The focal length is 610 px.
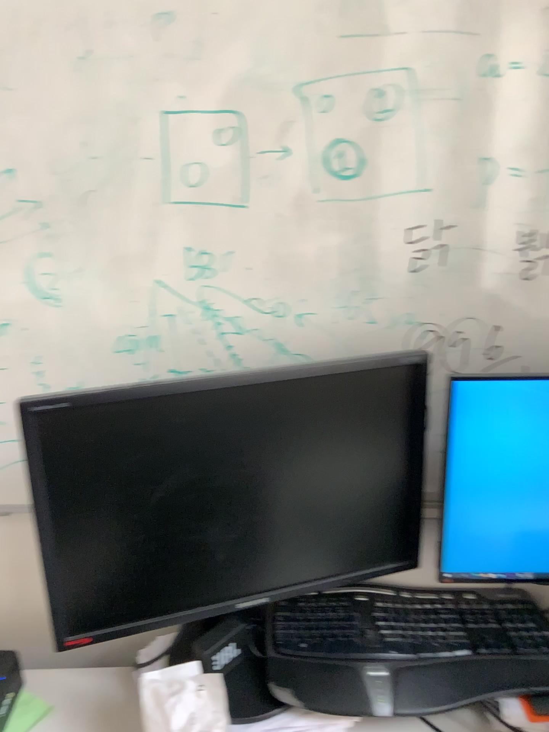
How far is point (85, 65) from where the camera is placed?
87 cm

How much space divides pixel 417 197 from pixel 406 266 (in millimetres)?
104

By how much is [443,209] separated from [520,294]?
0.61 ft

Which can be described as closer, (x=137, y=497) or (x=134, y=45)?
(x=137, y=497)

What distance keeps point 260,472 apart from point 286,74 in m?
0.57

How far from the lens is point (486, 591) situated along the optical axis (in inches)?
43.6

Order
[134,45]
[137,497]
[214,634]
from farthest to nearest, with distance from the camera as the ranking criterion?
[214,634] → [134,45] → [137,497]

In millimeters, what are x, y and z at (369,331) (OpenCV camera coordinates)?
(154, -42, 979)

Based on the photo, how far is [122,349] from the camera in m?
1.00

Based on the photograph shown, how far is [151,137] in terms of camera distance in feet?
2.93

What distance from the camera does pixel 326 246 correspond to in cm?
94

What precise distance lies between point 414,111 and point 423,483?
612 millimetres

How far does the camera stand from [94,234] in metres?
0.94

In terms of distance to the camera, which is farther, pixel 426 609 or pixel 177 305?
pixel 426 609

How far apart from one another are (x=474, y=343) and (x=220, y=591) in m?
0.55

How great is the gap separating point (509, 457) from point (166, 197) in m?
0.63

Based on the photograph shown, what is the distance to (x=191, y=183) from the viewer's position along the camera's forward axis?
0.91m

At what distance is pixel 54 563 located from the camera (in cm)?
81

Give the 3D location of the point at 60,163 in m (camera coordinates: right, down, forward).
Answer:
(-0.32, -0.29, 0.91)

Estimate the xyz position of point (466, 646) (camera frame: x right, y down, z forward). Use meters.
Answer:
(0.31, 0.46, 0.98)

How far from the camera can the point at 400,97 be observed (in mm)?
871

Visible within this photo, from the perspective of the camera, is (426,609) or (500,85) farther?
(426,609)

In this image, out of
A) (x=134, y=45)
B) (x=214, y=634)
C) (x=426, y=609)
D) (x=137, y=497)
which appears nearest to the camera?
(x=137, y=497)
